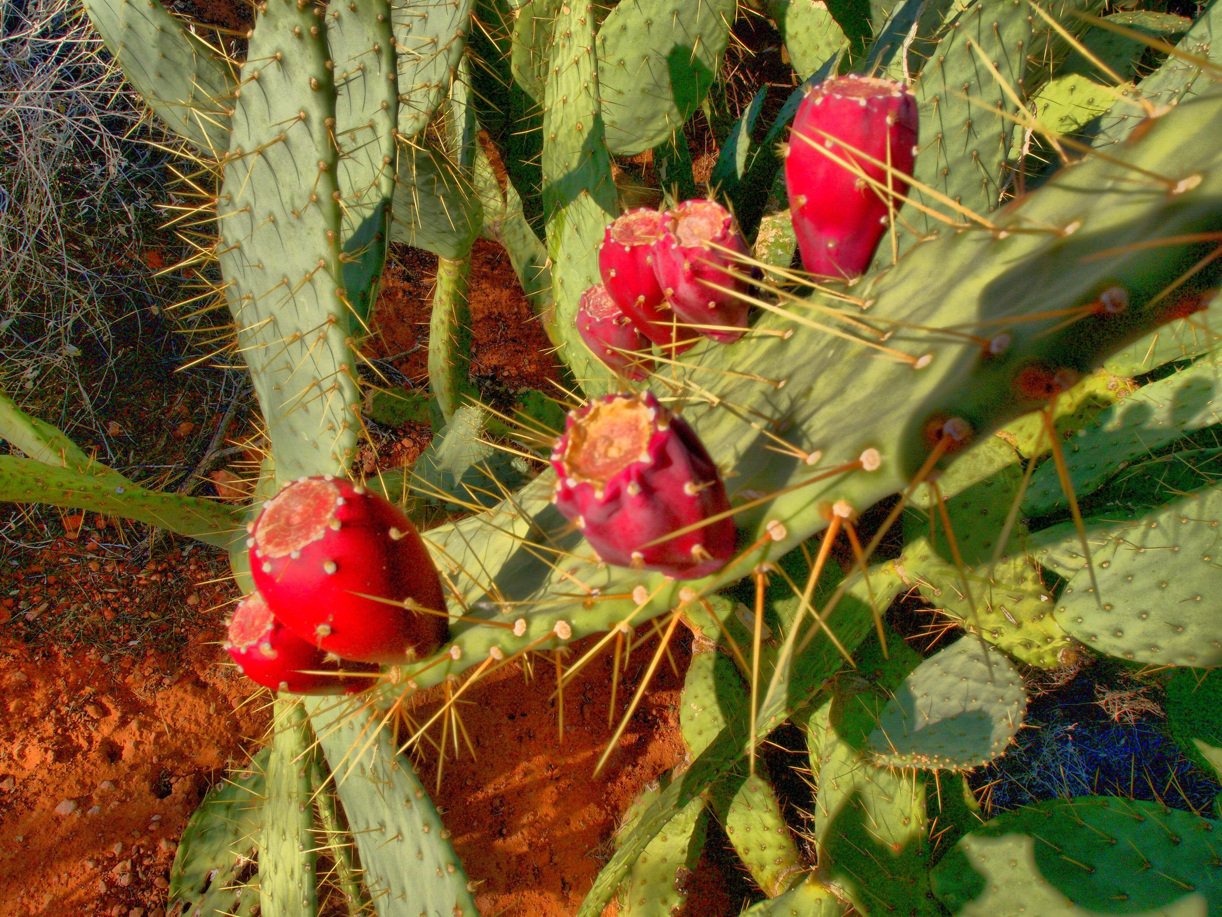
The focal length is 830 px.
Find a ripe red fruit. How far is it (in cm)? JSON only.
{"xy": [836, 186], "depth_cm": 29.7}
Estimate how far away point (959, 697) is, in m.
0.44
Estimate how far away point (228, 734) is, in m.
0.61
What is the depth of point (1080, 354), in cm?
22.8
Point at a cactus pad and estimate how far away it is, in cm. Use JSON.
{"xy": [993, 603], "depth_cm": 45.6}
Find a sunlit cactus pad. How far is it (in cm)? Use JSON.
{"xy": [952, 710], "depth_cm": 44.0}
